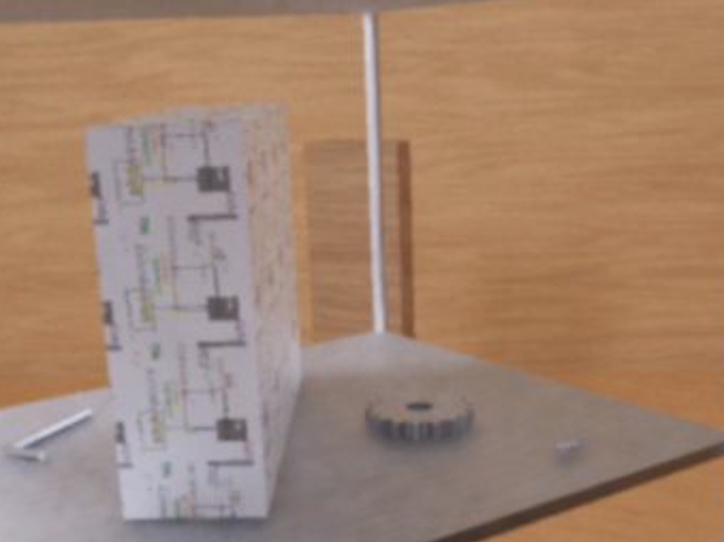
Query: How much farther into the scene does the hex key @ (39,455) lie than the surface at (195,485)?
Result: 7.5 cm
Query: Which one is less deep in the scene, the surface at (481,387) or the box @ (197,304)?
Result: the box @ (197,304)
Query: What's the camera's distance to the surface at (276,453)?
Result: 48.3 cm
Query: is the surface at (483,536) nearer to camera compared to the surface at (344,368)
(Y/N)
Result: Y
